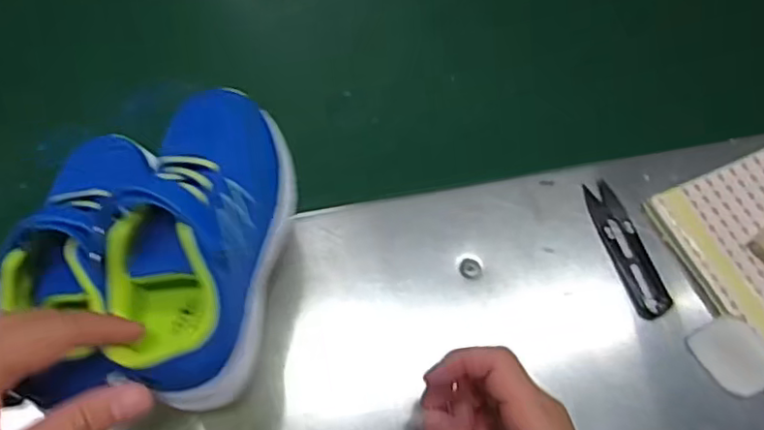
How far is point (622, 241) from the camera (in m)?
0.42
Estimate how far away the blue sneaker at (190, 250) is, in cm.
31.3
